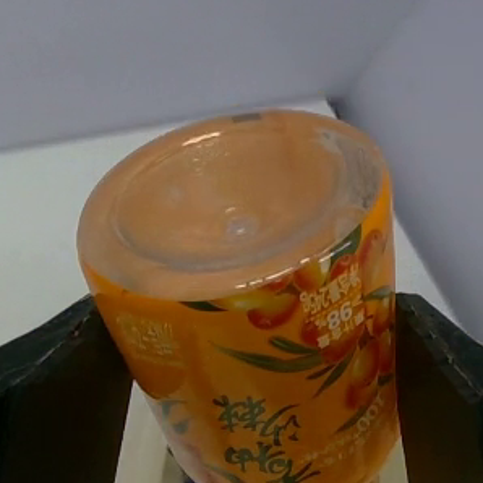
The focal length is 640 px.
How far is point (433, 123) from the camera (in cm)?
77.9
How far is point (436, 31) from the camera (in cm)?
74.2
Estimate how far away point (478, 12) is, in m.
0.695
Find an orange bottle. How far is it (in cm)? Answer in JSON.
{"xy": [243, 305], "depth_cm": 10.0}
